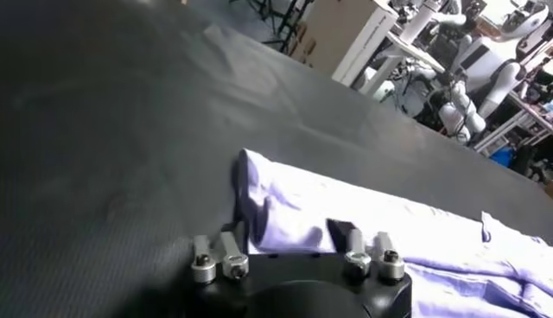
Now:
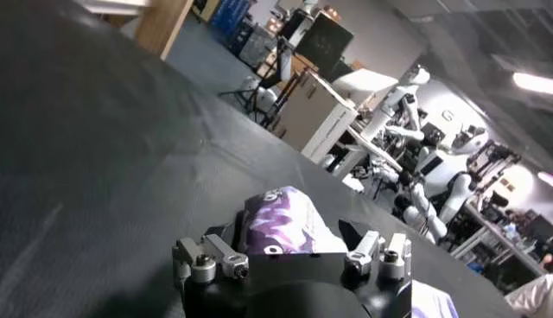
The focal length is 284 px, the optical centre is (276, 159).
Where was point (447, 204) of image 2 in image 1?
[489, 98]
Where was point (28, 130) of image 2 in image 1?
[195, 169]
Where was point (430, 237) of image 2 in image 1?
[466, 131]
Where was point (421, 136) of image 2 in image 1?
[462, 20]
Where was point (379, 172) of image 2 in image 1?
[414, 70]
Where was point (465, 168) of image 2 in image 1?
[514, 55]
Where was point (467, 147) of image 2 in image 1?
[520, 29]
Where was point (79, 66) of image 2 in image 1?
[176, 72]
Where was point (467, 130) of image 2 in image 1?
[524, 8]
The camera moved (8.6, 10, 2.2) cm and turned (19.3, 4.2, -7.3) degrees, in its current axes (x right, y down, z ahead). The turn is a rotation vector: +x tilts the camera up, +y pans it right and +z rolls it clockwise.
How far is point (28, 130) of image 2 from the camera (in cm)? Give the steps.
Match in image 1: (195, 169)
Lens distortion: small
With the camera's turn undone = (195, 169) rotated by (-19.3, -4.2, 7.3) degrees = (158, 258)
Parallax in x = 158 − 28 = 130 px
Pixels from centre = 158 − 276 = -118 px
Depth = (focal length × move right − pixels from centre × move ahead) / parallax = (284 × 8.6 − (-118) × 2.2) / 130 = (2442.4 − (-259.6)) / 130 = 2702 / 130 = 20.8 cm
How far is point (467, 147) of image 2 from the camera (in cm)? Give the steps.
Match in image 1: (520, 29)
Lens distortion: small
With the camera's turn undone = (520, 29) rotated by (-19.3, -4.2, 7.3) degrees = (478, 162)
Parallax in y = 162 − 147 = 15 px
Pixels from centre = 162 − 159 = 3 px
Depth = (focal length × move down − pixels from centre × move ahead) / parallax = (284 × 10 − 3 × 2.2) / 15 = (2840 − 6.6) / 15 = 2833.4 / 15 = 188.9 cm
